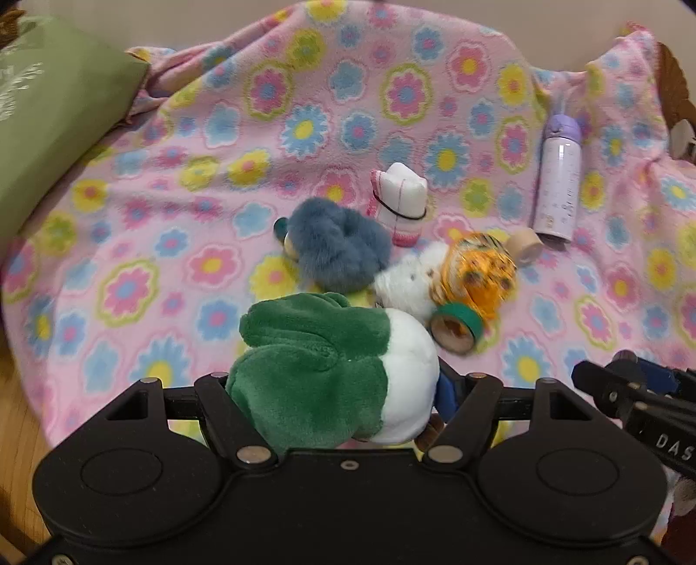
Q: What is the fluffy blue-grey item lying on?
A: A flowery pink blanket
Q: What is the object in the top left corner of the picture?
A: It is a green pillow.
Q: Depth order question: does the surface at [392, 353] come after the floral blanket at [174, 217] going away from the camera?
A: Nope.
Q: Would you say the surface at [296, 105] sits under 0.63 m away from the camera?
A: Yep.
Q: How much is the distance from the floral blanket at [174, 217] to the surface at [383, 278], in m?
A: 0.251 m.
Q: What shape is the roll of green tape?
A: It is round, like a ring.
